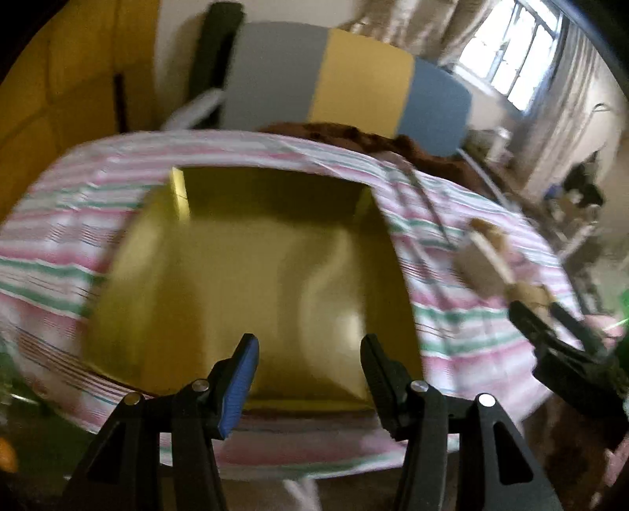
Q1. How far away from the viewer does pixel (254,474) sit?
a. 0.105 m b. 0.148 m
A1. b

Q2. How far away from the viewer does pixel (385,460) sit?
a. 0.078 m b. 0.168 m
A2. b

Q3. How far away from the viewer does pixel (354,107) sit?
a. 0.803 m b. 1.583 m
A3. a

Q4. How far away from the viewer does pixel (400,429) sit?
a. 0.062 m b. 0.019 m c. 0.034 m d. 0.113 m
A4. a

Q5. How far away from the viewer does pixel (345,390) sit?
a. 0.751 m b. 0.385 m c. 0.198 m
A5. c

